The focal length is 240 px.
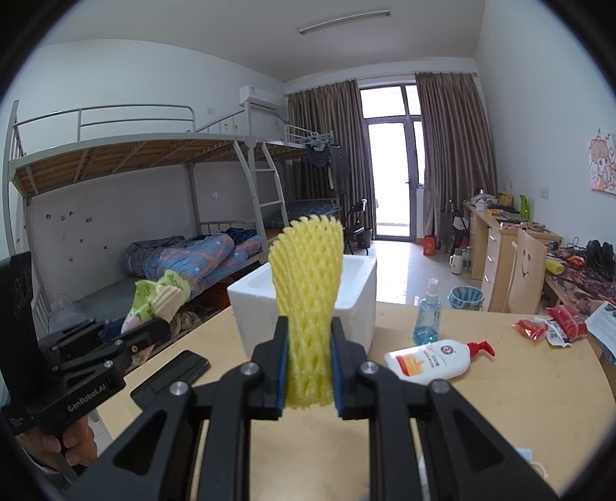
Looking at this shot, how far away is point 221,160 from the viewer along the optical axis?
256.9cm

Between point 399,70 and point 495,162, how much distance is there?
2.03 meters

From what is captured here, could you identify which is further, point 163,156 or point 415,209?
point 415,209

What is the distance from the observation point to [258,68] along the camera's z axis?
2.80 m

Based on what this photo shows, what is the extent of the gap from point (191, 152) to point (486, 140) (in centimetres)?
371.7

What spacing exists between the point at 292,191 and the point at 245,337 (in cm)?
401.7

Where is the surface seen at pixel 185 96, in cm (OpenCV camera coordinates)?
(-146.6, -197.5, 200.3)

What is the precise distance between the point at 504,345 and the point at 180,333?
1842mm

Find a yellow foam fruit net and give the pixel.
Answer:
(308, 293)

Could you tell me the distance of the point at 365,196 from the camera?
11.720 ft

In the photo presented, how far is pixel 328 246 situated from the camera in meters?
0.14

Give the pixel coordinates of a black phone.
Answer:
[169,379]

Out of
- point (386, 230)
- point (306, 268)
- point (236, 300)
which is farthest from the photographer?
point (386, 230)

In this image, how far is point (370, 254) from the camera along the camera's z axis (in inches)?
123.84

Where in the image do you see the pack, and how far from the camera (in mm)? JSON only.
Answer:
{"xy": [154, 300], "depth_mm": 158}

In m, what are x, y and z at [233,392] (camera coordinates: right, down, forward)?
(-0.023, 0.040, 0.063)

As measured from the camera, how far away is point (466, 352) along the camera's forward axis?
29.4 centimetres

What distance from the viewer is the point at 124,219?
172.0cm

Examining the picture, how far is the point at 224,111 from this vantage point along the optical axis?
2.56 meters

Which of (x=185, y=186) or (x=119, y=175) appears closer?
(x=119, y=175)
